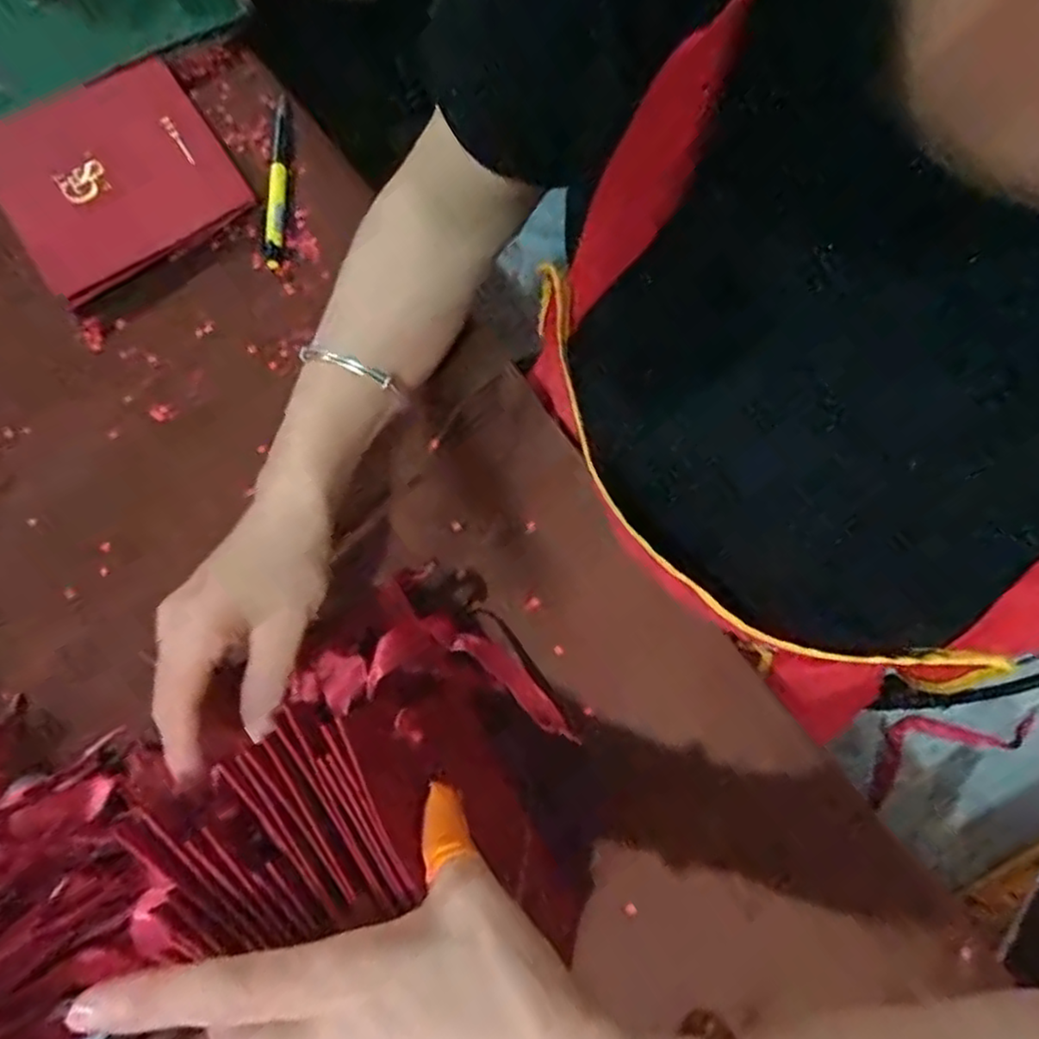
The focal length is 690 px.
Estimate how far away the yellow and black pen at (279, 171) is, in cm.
45.6
